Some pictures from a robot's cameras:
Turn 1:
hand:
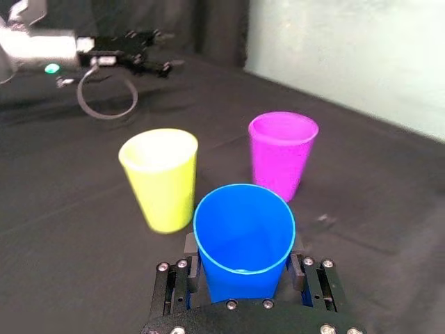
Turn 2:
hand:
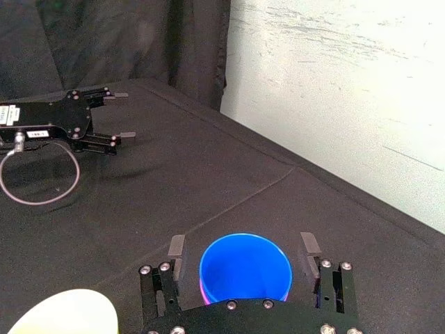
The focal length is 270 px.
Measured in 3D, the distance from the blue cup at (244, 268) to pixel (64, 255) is 208 millimeters.
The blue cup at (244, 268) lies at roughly 228 millimeters from the camera.
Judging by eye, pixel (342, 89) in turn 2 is 656 millimeters from the camera.
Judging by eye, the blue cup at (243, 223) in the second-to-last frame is 190 millimeters from the camera.
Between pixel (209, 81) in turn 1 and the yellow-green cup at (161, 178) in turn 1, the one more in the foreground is the yellow-green cup at (161, 178) in turn 1.
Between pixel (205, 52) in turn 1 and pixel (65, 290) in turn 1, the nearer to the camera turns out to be pixel (65, 290) in turn 1.
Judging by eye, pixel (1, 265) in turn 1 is 231 millimeters from the camera.
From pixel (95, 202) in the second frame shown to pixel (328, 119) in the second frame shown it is 592 millimeters.
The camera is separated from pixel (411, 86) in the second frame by 539 millimeters.
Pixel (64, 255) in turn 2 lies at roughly 300 millimeters from the camera.
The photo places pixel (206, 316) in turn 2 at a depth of 117 millimeters.
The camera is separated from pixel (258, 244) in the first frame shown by 197 millimeters.
